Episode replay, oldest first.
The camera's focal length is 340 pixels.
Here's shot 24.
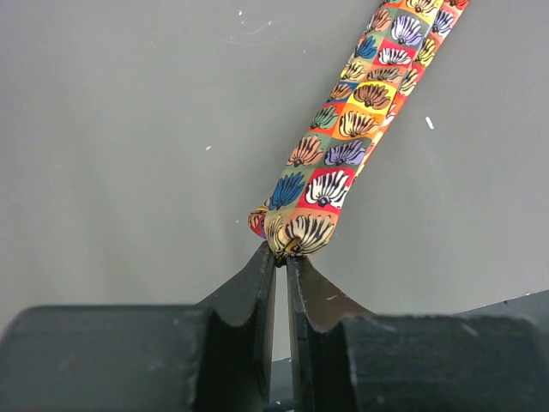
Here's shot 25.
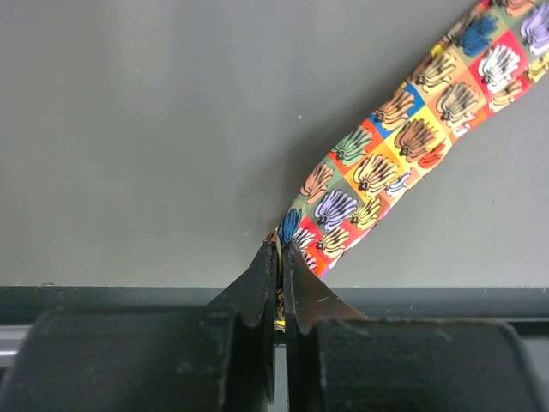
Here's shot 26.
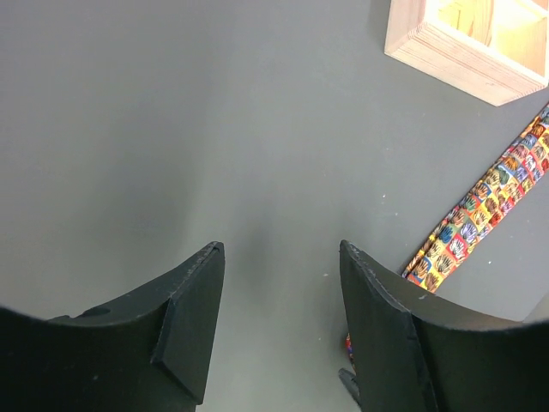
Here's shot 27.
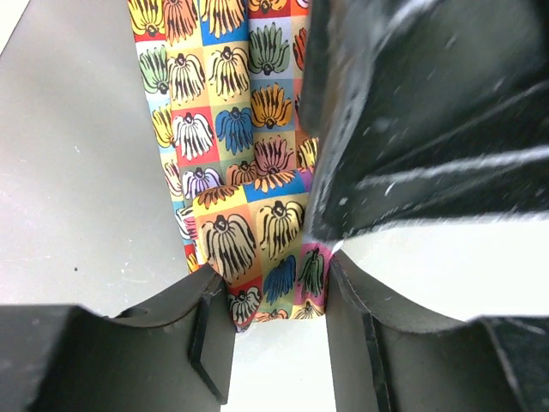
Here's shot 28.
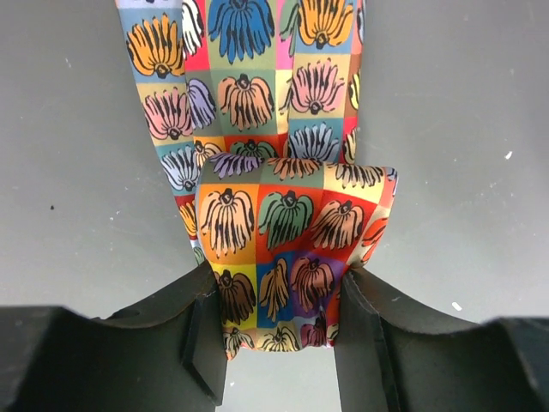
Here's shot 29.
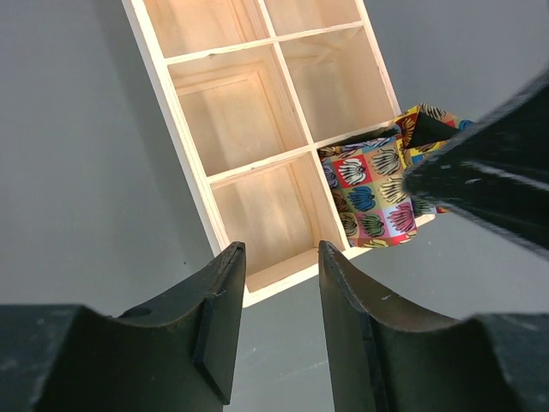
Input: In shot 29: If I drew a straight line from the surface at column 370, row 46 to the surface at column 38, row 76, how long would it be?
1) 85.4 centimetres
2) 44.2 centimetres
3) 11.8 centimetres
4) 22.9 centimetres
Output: 4
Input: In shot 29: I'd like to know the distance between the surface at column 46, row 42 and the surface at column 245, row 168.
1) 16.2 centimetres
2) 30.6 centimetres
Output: 1
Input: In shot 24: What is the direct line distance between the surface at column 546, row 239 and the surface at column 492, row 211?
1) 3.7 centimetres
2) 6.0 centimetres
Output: 1
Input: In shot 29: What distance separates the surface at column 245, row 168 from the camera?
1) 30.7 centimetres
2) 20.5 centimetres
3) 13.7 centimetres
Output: 2
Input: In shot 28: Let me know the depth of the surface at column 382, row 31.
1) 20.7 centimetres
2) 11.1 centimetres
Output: 2
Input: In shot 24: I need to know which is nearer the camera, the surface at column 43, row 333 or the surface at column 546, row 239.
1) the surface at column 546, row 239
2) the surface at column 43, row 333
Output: 2
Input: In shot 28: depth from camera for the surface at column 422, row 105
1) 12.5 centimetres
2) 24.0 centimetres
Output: 1
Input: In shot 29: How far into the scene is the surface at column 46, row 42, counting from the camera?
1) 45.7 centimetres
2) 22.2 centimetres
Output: 2
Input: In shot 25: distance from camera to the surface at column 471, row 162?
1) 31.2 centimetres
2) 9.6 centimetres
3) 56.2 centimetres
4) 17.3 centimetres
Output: 4
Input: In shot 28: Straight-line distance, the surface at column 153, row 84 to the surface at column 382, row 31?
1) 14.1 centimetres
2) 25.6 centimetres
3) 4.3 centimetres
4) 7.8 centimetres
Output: 4
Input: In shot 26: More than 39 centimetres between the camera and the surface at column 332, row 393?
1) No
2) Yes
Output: 1
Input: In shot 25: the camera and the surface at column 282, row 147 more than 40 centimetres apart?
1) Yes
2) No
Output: 2
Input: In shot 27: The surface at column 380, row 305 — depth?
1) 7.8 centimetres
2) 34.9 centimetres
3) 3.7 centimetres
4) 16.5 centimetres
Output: 1
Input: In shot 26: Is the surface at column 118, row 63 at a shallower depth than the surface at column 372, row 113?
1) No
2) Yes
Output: 2
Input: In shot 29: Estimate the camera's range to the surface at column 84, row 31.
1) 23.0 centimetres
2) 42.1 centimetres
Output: 1
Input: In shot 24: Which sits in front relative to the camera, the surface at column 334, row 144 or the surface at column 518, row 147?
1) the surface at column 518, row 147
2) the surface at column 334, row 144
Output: 2
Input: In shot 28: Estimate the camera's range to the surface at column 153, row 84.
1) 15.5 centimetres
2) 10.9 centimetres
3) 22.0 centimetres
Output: 2
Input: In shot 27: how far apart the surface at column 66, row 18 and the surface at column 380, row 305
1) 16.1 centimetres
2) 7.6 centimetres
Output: 1
